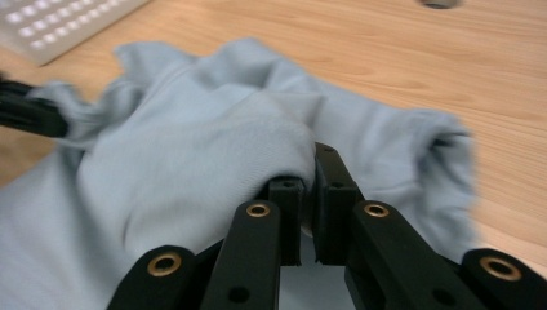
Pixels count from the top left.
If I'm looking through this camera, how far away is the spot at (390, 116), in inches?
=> I'd say 8 inches.
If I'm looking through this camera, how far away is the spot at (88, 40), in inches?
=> I'd say 14 inches.
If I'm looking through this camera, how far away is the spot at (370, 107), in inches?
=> I'd say 9 inches.
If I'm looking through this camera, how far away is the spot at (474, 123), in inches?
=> I'd say 9 inches.
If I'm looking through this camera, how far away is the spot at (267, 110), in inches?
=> I'd say 5 inches.
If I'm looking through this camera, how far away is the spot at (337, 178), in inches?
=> I'd say 3 inches.
